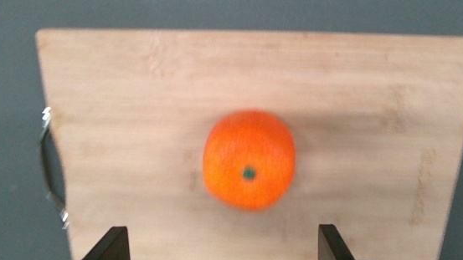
Query: What's the forward offset of the orange from the fingertips along the tool axis, in centimetres? No need to be exact.
Result: I'd say 4 cm.
Query: does the gripper's pointing line pass within 2.4 cm of the orange
Return a boolean.
Result: False
